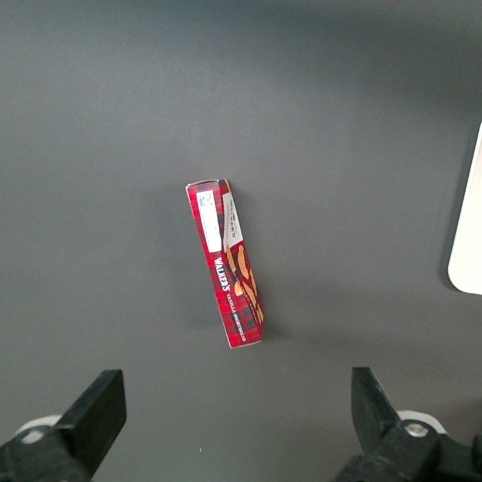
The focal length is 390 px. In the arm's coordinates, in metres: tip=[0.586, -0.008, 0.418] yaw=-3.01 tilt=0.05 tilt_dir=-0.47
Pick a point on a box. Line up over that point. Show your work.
Box: at (228, 262)
Spot straight below the gripper: (264, 242)
Gap right in the image: about -0.044 m
Gap up in the image: about -0.015 m
Image right, in the arm's axes = (cos(yaw), sin(yaw)) = (cos(-3.01), sin(-3.01)) = (-0.991, -0.131)
Image up, in the arm's axes = (-sin(yaw), cos(yaw)) = (0.131, -0.991)
Move = gap right * image right + gap up * image up = -0.044 * (-0.991, -0.131) + (-0.015) * (0.131, -0.991) = (0.042, 0.021) m
Target = tip + move = (0.586, -0.008) + (0.042, 0.021) = (0.628, 0.013) m
Length of the move = sqrt(0.042^2 + 0.021^2) = 0.047 m
Lined up to begin with (within 0.02 m)? 0.047 >= 0.02, so no
